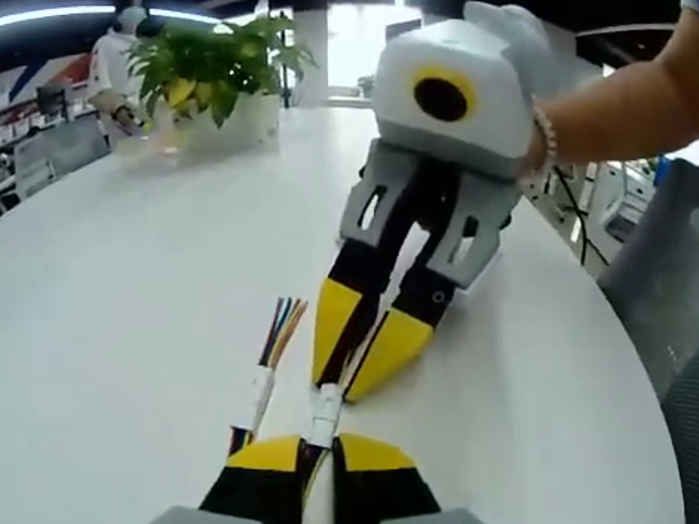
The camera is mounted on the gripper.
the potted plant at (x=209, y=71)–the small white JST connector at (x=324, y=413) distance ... 0.585 metres
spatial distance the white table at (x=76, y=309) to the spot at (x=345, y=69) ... 4.870 metres
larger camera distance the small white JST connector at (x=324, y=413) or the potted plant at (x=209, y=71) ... The potted plant
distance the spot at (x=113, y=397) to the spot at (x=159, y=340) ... 0.048 metres
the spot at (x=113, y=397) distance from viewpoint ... 0.121 metres
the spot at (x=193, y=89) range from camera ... 0.443 metres
